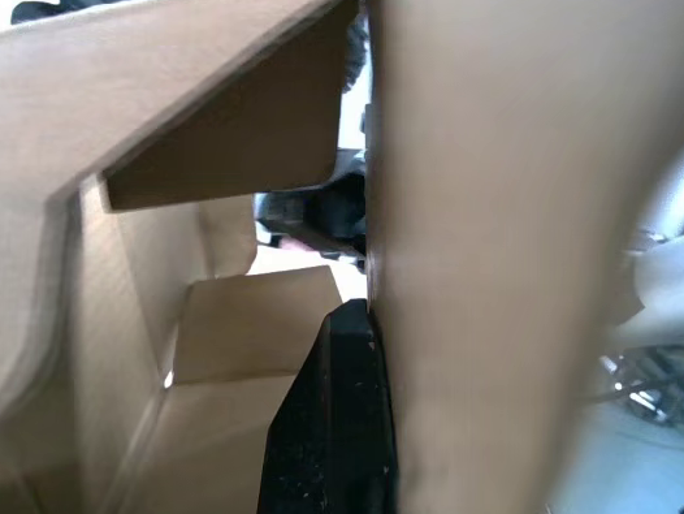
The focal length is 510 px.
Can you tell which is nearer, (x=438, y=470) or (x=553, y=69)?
(x=553, y=69)

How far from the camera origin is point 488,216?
50 millimetres

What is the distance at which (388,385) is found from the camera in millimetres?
70

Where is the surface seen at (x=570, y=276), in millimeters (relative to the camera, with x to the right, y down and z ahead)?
(15, 1, 34)

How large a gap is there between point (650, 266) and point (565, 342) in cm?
33.0

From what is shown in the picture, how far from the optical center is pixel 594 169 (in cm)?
4.6

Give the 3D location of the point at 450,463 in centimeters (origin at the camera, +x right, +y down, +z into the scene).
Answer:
(1.3, 2.5, 6.1)

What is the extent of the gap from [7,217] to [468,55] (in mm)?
57

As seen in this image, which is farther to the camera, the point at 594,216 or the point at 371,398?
the point at 371,398

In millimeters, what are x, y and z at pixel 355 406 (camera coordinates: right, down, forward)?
(2, 20, 67)

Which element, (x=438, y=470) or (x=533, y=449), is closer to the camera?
(x=533, y=449)

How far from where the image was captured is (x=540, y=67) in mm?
39

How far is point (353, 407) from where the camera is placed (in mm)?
67

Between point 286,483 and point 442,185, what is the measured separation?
0.135 ft

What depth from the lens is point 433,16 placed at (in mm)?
64

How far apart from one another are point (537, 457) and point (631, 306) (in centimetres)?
32.5

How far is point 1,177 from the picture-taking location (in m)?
0.06

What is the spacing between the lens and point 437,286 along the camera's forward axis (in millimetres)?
65

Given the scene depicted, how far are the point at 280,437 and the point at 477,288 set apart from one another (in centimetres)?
3.3

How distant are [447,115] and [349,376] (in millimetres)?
36

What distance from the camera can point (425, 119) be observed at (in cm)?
6.8
